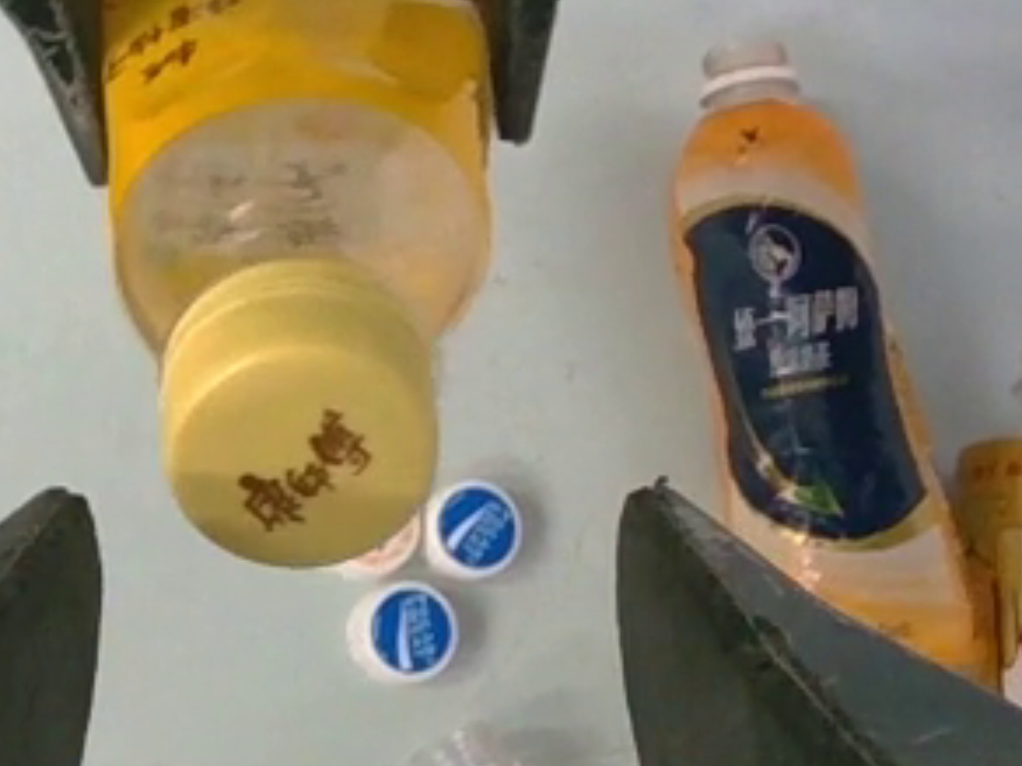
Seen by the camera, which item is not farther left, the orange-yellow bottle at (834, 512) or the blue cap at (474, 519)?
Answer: the orange-yellow bottle
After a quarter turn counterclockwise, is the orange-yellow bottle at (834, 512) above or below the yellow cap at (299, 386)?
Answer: above
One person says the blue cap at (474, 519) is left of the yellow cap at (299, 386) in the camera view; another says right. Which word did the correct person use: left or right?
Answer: right
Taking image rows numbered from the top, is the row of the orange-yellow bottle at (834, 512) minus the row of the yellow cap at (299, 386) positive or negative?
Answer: positive
